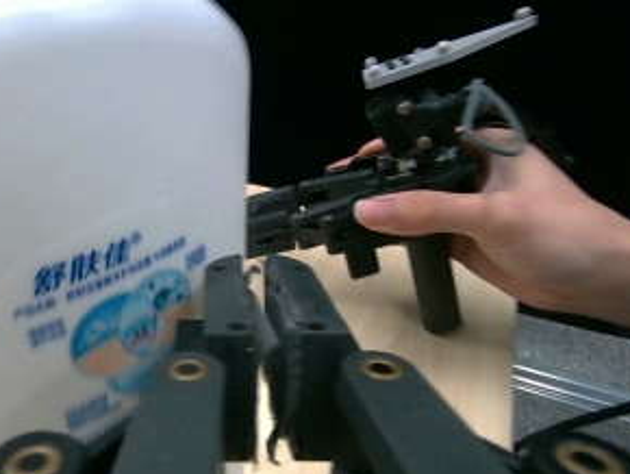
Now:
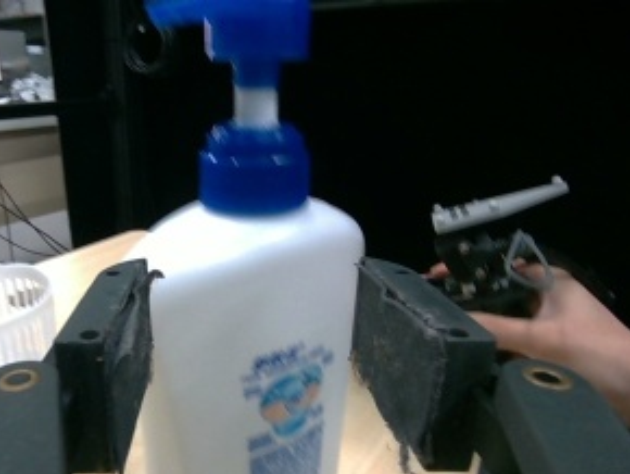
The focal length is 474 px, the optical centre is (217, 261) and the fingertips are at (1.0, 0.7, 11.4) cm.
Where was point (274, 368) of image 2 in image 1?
[84, 285]
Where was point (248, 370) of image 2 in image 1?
[27, 296]
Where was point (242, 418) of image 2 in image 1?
[41, 381]
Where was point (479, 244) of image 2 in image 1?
[422, 103]
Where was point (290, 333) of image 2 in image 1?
[108, 221]
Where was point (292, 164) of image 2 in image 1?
out of view
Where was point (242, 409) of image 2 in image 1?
[35, 366]
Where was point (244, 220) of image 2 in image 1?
out of view
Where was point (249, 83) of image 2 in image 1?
out of view
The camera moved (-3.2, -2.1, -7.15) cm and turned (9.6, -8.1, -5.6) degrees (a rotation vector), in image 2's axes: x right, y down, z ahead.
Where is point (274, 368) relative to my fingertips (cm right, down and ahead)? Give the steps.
Match in image 1: (84, 285)
Lens distortion: small
With the camera's turn undone = (84, 285) rotated by (-9.6, 8.1, 5.6) degrees = (147, 354)
Disparity in x = 147 - 274 = -127 px
Pixels from centre = 147 - 217 = -70 px
Depth = (focal length · move right - pixels from centre · move ahead) / disparity = (474 · (-3.2) - (-70) · (-7.15)) / (-127) = (-1516.8 - 500.5) / (-127) = -2017.3 / (-127) = 15.9 cm
Right of the camera = (x - centre x) · depth / focal length = (274 - 217) · 15.9 / 474 = 1.9 cm
Down from the camera = (y - centre y) · depth / focal length = (368 - 261) · 15.9 / 474 = 3.6 cm
Offset = (right, down, depth) - fingertips = (1.9, 3.6, 15.9) - (1.0, 0.7, 11.4) = (0.9, 2.9, 4.5) cm
Is that point where the fingertips would close? no
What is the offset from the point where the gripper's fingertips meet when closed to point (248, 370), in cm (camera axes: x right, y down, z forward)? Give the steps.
Match in image 1: (27, 296)
Lens distortion: small
With the camera's turn undone = (27, 296) rotated by (-9.6, 8.1, 5.6) degrees = (91, 359)
Disparity in x = 91 - 248 = -157 px
Pixels from centre = 91 - 217 = -126 px
Depth = (focal length · move right - pixels from centre · move ahead) / disparity = (474 · (-3.2) - (-126) · (-7.15)) / (-157) = (-1516.8 - 900.9) / (-157) = -2417.7 / (-157) = 15.4 cm
Right of the camera = (x - centre x) · depth / focal length = (248 - 217) · 15.4 / 474 = 1.0 cm
Down from the camera = (y - centre y) · depth / focal length = (370 - 261) · 15.4 / 474 = 3.5 cm
Offset = (right, down, depth) - fingertips = (1.0, 3.5, 15.4) - (1.0, 0.7, 11.4) = (0.0, 2.8, 4.0) cm
Is that point where the fingertips would close? no
